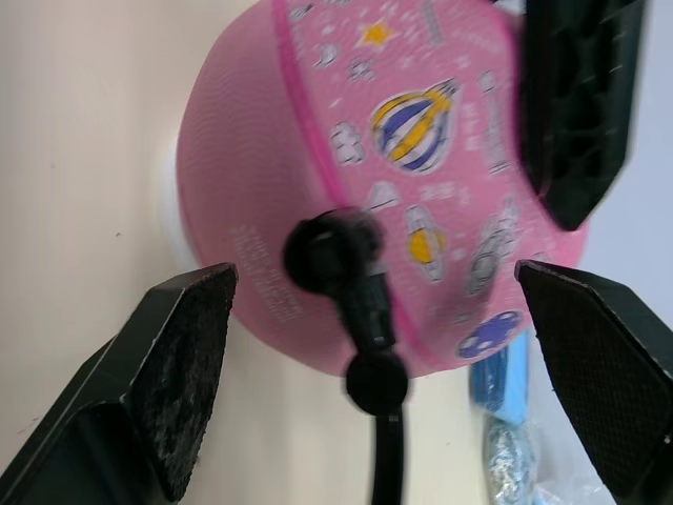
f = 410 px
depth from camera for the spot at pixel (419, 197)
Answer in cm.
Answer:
10.4 cm
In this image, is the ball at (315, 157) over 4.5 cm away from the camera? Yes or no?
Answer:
Yes
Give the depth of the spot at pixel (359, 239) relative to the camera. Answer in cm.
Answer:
8.4 cm
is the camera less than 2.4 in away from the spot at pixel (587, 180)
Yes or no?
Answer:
No
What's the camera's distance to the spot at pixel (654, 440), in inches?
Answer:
2.3 in
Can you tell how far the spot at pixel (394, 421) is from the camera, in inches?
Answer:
3.5 in
